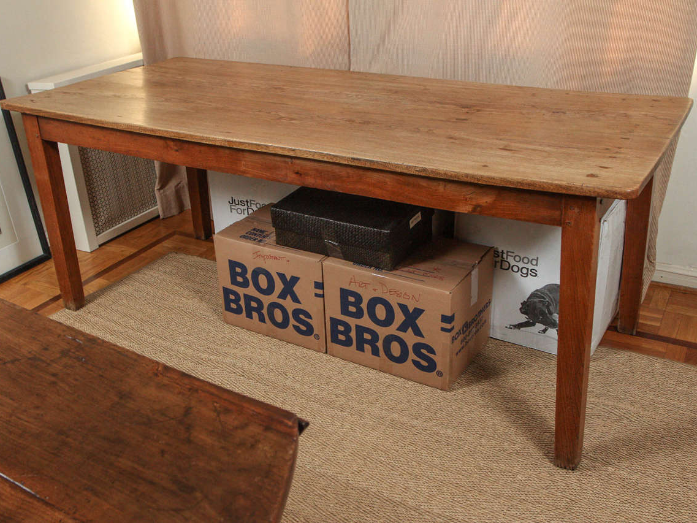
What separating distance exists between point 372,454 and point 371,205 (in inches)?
26.2

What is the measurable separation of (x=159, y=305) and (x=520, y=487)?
1342 mm

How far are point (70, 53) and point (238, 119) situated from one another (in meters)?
1.29

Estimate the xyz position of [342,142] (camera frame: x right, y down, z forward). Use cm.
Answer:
(-1, -27, 153)

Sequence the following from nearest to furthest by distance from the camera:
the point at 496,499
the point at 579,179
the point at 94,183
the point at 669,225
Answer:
the point at 579,179, the point at 496,499, the point at 669,225, the point at 94,183

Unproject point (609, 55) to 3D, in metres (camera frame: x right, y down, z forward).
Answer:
(0.75, -0.59, 1.93)

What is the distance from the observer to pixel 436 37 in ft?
7.08

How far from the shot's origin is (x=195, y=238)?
2793mm

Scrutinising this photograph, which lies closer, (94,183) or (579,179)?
(579,179)

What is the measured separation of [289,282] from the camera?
1942 millimetres

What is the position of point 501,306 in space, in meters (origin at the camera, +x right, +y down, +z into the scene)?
(0.46, 0.14, 2.01)

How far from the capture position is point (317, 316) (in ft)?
6.39

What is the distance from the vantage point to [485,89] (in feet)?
6.26

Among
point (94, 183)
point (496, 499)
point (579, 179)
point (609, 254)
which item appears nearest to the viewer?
point (579, 179)

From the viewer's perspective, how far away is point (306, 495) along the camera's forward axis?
4.93 ft

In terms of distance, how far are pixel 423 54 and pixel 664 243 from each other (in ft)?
3.36

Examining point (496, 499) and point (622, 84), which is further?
point (622, 84)

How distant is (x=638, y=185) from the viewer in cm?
119

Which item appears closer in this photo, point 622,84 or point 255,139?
point 255,139

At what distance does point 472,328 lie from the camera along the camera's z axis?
74.2 inches

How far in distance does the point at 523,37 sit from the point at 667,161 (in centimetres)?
56

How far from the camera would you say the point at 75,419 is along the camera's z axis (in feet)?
2.66

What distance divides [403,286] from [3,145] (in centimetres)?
161
